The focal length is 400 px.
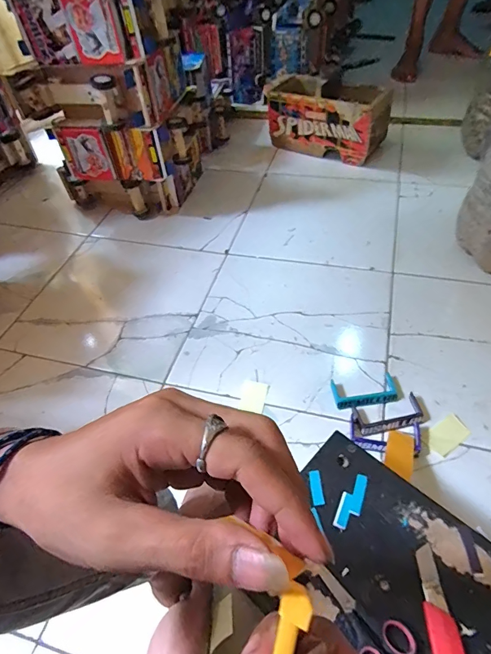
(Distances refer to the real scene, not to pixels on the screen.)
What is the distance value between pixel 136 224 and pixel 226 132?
522 millimetres

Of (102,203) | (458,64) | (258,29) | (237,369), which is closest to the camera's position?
(237,369)

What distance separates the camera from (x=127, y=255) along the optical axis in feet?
3.46

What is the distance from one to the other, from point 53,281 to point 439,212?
0.97 m

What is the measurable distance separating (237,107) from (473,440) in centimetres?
133.8

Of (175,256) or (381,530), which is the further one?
(175,256)

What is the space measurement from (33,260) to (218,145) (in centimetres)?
70.2

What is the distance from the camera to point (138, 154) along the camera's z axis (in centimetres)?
94.9

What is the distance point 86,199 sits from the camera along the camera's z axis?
1114 millimetres

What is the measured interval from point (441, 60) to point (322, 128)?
0.94m

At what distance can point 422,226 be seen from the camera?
97.7 cm

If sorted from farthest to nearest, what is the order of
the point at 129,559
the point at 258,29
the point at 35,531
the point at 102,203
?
the point at 258,29 > the point at 102,203 > the point at 35,531 > the point at 129,559

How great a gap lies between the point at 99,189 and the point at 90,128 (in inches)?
7.12

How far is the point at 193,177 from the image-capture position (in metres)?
1.17

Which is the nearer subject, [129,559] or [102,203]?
[129,559]

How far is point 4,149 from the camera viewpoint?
1.20m

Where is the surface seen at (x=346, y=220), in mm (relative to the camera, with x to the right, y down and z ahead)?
(258, -272, 1027)

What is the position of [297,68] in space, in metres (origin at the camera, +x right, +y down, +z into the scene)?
(0.170, -0.852, 1.322)

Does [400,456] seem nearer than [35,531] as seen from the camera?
No

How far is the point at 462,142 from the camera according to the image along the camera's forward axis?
3.722ft

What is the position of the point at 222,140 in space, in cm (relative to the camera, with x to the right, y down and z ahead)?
(-7.7, -63.1, 135.8)

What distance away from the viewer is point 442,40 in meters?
1.60

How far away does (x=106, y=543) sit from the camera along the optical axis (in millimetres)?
157
